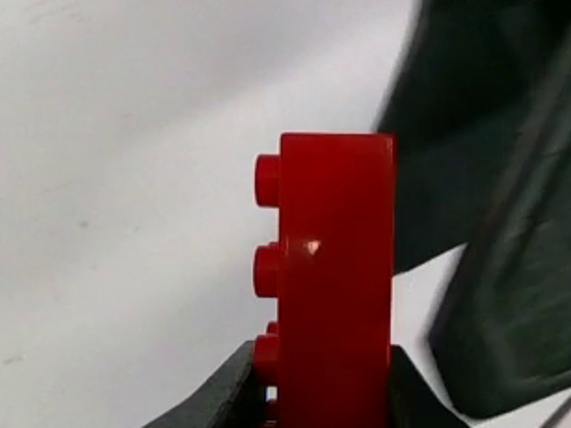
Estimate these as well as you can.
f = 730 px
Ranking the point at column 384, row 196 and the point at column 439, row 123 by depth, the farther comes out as the point at column 439, row 123.
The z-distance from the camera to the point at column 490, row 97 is 18 cm.
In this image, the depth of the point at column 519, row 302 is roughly 9 cm.
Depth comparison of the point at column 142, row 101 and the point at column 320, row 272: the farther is the point at column 142, row 101.
